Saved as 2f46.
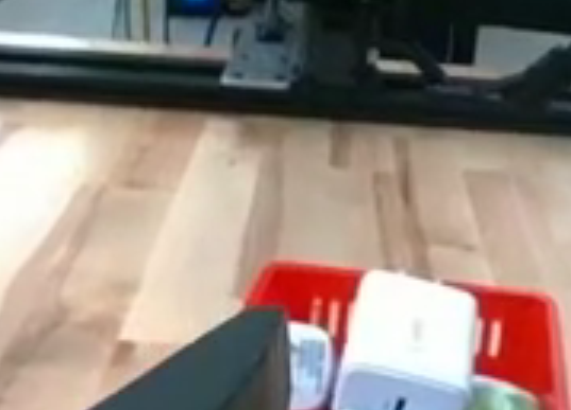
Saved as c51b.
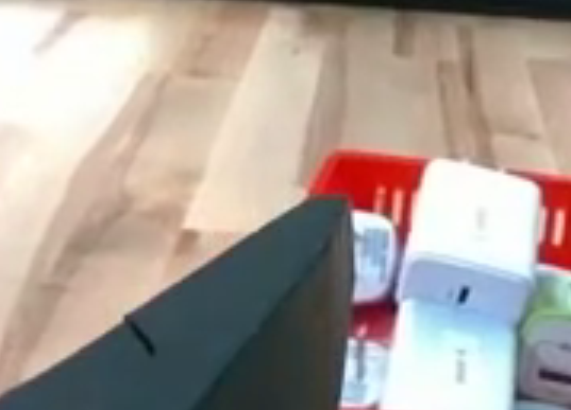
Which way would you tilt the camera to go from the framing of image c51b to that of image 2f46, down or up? up
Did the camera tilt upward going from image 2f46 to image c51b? no
